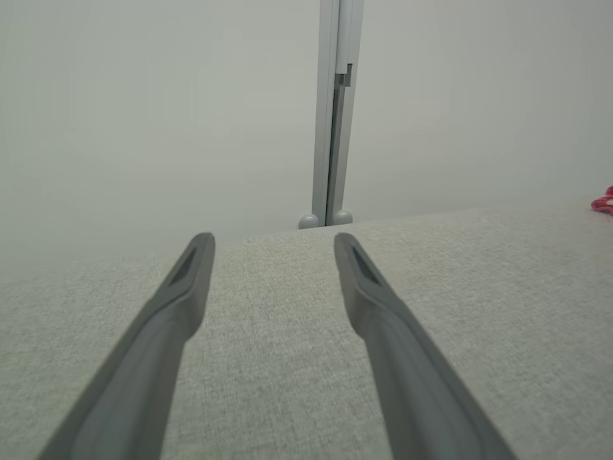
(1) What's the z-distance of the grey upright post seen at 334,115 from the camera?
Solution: about 22.1 inches
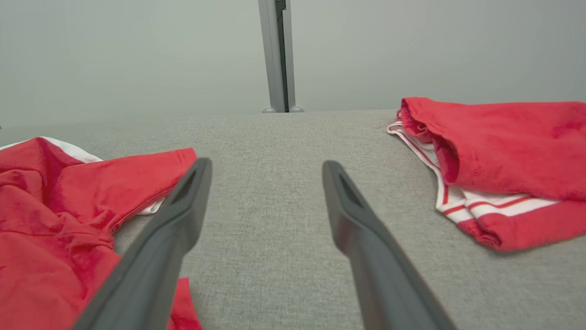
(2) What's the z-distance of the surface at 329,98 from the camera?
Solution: about 27.6 inches
